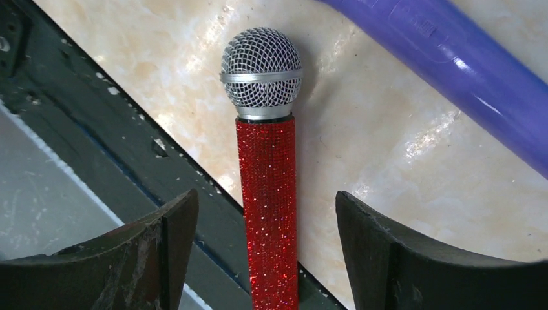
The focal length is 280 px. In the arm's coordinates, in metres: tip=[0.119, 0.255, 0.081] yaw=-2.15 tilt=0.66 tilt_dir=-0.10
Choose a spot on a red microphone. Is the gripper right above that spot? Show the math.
Red microphone: at (261, 73)
Going straight down, the gripper lands at: (286, 173)
Error right in the image ≈ -0.011 m
Error up in the image ≈ 0.062 m
Image right, in the arm's axes = (cos(yaw), sin(yaw)) = (cos(-2.15), sin(-2.15)) = (-0.547, -0.837)
Image up, in the arm's axes = (-sin(yaw), cos(yaw)) = (0.837, -0.547)
Move = error right × image right + error up × image up = -0.011 × (-0.547, -0.837) + 0.062 × (0.837, -0.547) = (0.058, -0.025) m
Target = tip + move = (0.119, 0.255) + (0.058, -0.025) = (0.177, 0.230) m
Distance to move = √(0.058² + (-0.025)²) = 0.063 m
Lined up (within 0.02 m)? 0.063 ≥ 0.02, so no
